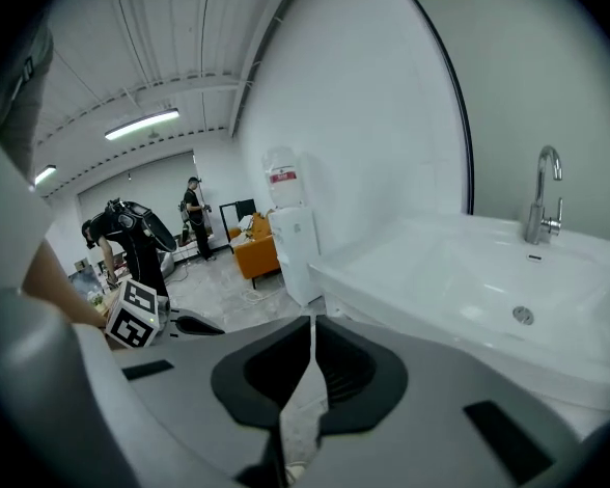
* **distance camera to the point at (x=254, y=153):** 220.9 cm
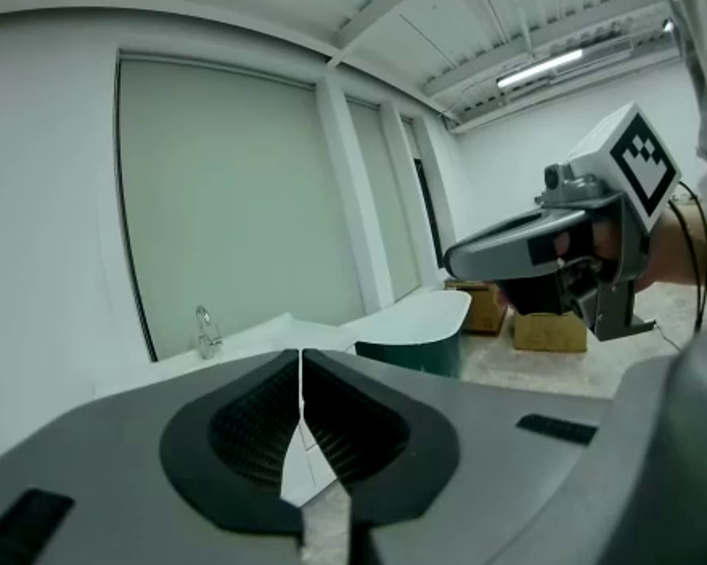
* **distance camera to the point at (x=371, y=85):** 210.4 cm
